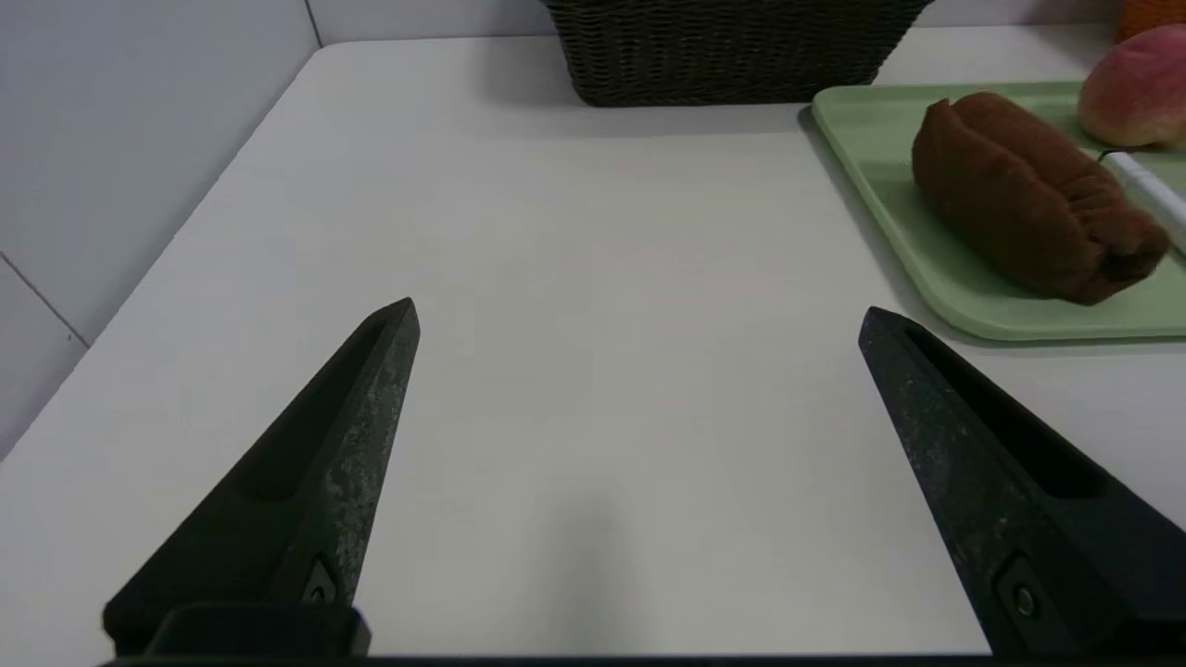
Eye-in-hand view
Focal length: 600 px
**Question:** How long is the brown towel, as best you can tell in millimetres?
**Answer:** 136 mm.

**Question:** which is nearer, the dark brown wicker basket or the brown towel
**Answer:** The brown towel.

